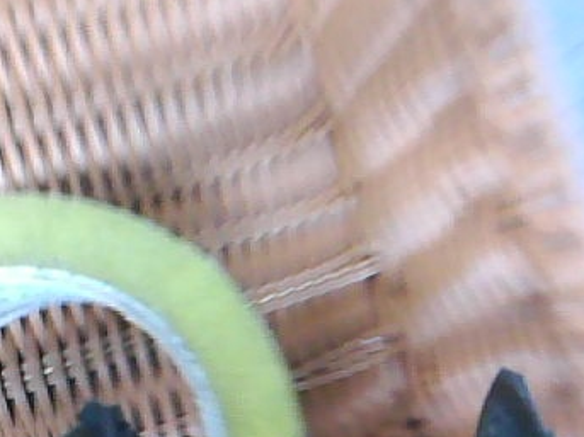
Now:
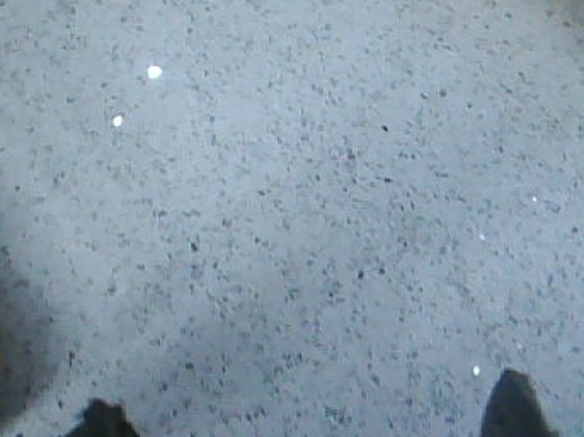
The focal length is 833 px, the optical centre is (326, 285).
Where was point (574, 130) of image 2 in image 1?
out of view
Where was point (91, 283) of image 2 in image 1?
out of view
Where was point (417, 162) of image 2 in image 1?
out of view
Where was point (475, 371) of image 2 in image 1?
out of view
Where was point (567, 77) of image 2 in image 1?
out of view
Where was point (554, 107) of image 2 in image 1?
out of view
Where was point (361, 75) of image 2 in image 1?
out of view
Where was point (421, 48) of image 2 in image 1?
out of view
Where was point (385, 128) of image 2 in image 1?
out of view
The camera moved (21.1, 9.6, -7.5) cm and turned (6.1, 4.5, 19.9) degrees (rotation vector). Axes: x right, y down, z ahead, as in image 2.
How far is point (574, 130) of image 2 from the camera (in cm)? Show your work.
In image 1: out of view, so can't triangulate
Depth: about 32.3 cm
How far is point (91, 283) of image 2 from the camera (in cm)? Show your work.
In image 1: out of view, so can't triangulate
Depth: about 30.2 cm
